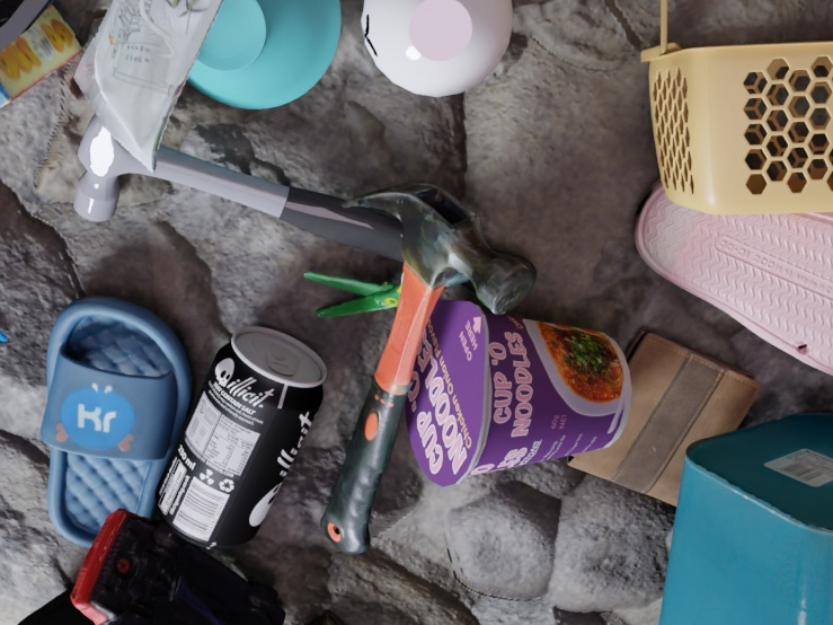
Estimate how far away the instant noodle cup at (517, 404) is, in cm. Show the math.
Endpoints: (408, 396), (630, 396)
Real span ~ 14.9 cm
Apparent span = 630 - 408 = 222 px
Focal length ~ 1030 px
Depth = focal length * real span / apparent span = 1030 * 14.9 / 222 = 69.1 cm
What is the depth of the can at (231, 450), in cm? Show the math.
Endpoints: (287, 334), (195, 543)
Real span ~ 16.1 cm
Apparent span = sqrt((287 - 195)**2 + (543 - 334)**2) = 228 px
Depth = focal length * real span / apparent span = 1030 * 16.1 / 228 = 72.7 cm
